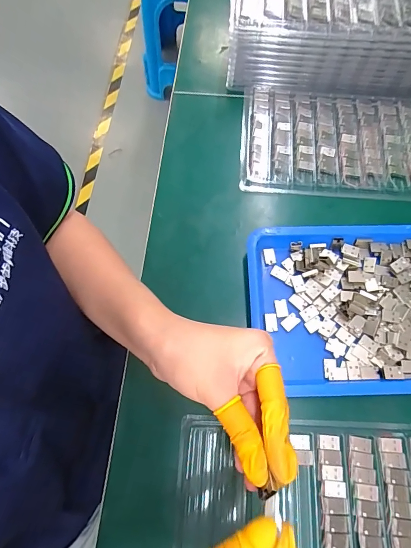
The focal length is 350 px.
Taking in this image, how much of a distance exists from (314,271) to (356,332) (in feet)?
0.247

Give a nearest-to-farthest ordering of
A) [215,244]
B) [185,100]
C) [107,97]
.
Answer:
[215,244]
[185,100]
[107,97]

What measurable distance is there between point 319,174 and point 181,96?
0.224m

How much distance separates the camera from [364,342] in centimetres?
33.9

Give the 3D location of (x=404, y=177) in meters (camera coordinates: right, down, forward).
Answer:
(0.245, -0.119, 0.414)

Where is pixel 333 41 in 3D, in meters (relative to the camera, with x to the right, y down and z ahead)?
(0.157, -0.284, 0.415)

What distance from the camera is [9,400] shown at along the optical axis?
0.754 ft

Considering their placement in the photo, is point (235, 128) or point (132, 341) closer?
point (132, 341)

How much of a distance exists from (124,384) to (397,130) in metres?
0.449

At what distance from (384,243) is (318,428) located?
0.687ft

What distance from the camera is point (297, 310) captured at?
0.358 m

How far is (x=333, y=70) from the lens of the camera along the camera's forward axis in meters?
0.455

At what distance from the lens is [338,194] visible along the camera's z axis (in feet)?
1.359

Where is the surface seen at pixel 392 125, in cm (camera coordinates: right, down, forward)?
(24.7, -19.6, 44.4)

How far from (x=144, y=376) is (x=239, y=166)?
0.276 m

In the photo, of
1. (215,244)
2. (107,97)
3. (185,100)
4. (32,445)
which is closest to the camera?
(32,445)

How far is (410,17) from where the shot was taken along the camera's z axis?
0.399m

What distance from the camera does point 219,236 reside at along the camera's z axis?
40.3cm

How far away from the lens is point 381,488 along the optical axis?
298mm

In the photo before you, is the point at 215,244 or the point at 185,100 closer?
the point at 215,244

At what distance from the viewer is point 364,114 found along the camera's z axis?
0.455 meters

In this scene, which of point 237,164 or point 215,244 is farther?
point 237,164

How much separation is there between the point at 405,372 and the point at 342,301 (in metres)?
0.087
